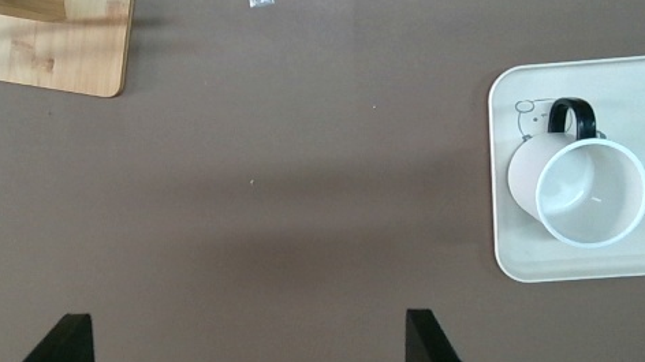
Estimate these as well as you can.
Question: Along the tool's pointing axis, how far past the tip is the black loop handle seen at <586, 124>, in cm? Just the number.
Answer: 29.7

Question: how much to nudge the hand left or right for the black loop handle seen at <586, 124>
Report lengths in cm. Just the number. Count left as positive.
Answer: -27.1

